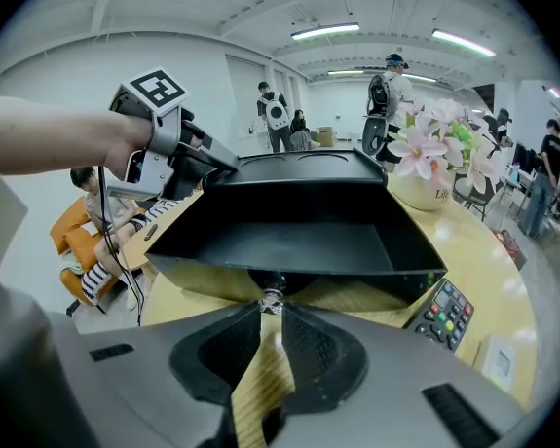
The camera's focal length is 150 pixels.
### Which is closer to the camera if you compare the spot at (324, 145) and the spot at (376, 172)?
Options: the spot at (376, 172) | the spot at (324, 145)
the spot at (376, 172)

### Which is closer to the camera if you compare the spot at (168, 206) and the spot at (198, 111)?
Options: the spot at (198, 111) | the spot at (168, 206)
the spot at (168, 206)

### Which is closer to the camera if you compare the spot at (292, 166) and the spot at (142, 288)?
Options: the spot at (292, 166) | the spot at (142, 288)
the spot at (292, 166)

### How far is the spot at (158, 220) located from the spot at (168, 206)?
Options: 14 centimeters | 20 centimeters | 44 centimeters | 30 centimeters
44 centimeters

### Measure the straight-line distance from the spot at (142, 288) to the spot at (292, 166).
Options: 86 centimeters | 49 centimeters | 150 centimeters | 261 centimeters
150 centimeters

